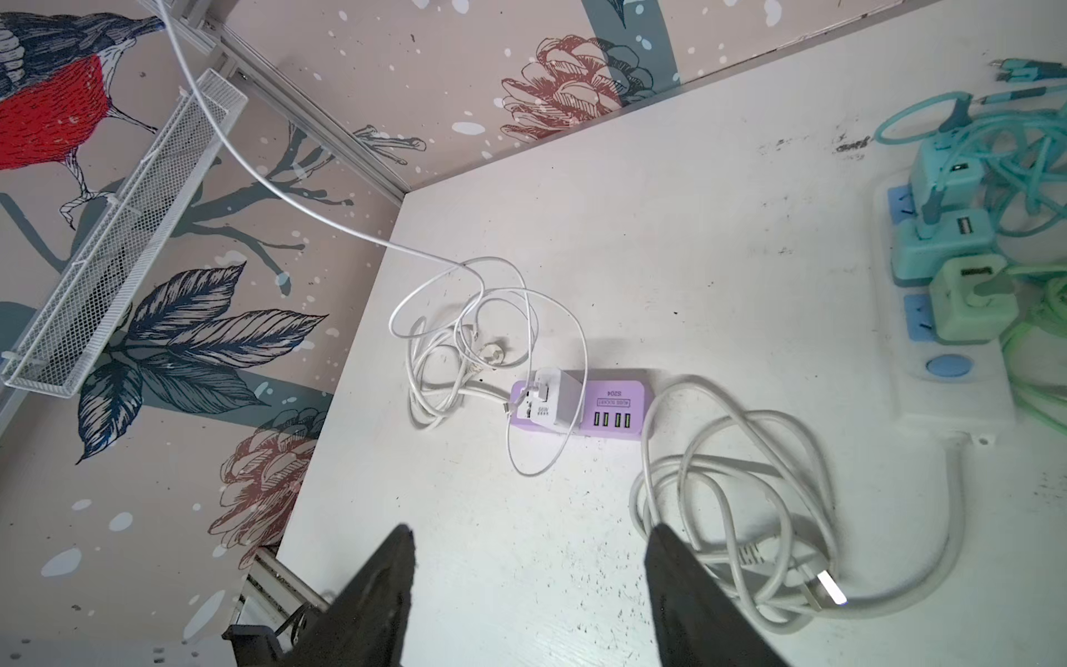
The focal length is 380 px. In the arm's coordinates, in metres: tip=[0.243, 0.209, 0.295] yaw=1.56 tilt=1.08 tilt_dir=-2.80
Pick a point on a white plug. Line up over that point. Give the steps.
White plug: pixel (553, 392)
Spot straight below the gripper: (719, 547)
Offset right in the image ≈ -0.102 m
Offset up in the image ≈ 0.119 m
Image right, in the arm's axes = (cos(yaw), sin(yaw)) = (cos(1.56), sin(1.56)) = (0.011, 1.000)
Image up, in the arm's axes = (-sin(yaw), cos(yaw)) = (-1.000, 0.011)
Move = offset right · image right + offset up · image up = -0.102 · (0.011, 1.000) + 0.119 · (-1.000, 0.011) = (-0.120, -0.101) m
Target = tip + move = (0.243, 0.209) + (-0.120, -0.101) = (0.123, 0.108) m
Length of the move = √((-0.120)² + (-0.101)²) = 0.157 m
Lined up to begin with (within 0.02 m)? 0.157 ≥ 0.02, so no
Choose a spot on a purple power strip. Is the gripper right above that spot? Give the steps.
Purple power strip: pixel (617, 399)
Spot straight below the gripper: (719, 547)
Offset right in the image ≈ -0.059 m
Offset up in the image ≈ 0.118 m
Image right, in the arm's axes = (cos(yaw), sin(yaw)) = (cos(1.56), sin(1.56)) = (0.011, 1.000)
Image up, in the arm's axes = (-sin(yaw), cos(yaw)) = (-1.000, 0.011)
Move = offset right · image right + offset up · image up = -0.059 · (0.011, 1.000) + 0.118 · (-1.000, 0.011) = (-0.119, -0.058) m
Target = tip + move = (0.243, 0.209) + (-0.119, -0.058) = (0.124, 0.151) m
Length of the move = √((-0.119)² + (-0.058)²) = 0.132 m
Lined up (within 0.02 m)? 0.132 ≥ 0.02, so no
